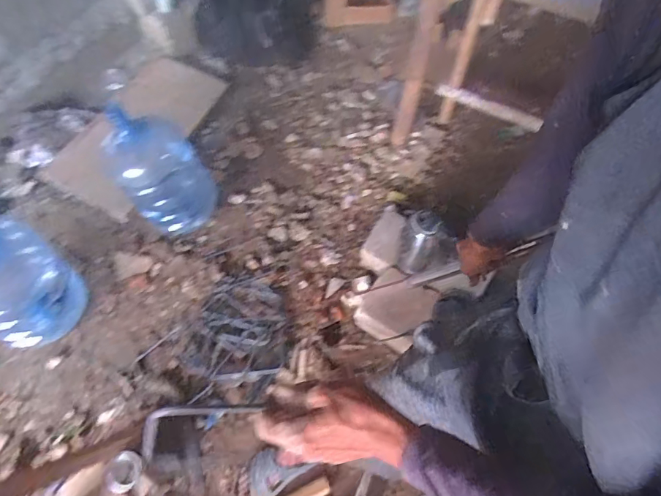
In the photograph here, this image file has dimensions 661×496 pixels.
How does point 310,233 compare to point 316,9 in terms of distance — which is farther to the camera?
point 316,9

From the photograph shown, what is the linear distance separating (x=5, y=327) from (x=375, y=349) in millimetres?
1118

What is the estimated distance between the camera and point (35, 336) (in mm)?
1393

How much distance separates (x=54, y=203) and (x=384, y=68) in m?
1.654

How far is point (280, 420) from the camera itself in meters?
0.397

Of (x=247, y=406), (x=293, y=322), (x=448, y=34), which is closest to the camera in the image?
(x=247, y=406)

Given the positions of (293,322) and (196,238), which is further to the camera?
(196,238)

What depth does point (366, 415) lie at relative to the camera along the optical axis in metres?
0.371

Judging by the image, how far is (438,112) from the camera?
2.093 m

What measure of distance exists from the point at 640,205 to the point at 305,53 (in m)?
2.380

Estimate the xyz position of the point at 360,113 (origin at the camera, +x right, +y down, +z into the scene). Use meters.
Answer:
(0.141, -0.644, 2.121)

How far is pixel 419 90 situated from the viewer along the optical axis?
2119mm

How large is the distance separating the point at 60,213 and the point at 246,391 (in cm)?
111.3

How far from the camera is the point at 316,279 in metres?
1.639

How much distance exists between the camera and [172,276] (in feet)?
5.318

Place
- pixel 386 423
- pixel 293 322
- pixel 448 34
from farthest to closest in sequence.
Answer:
pixel 448 34 > pixel 293 322 > pixel 386 423

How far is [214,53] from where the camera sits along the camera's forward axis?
7.037 feet

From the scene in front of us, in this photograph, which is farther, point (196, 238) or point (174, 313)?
point (196, 238)

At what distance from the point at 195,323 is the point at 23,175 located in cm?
102.9

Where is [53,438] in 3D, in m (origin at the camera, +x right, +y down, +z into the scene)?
(-0.820, 0.563, 1.313)

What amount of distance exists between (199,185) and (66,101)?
0.857 meters

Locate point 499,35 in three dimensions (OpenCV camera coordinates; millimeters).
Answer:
(834, -1051, 2197)

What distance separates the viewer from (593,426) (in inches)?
12.29
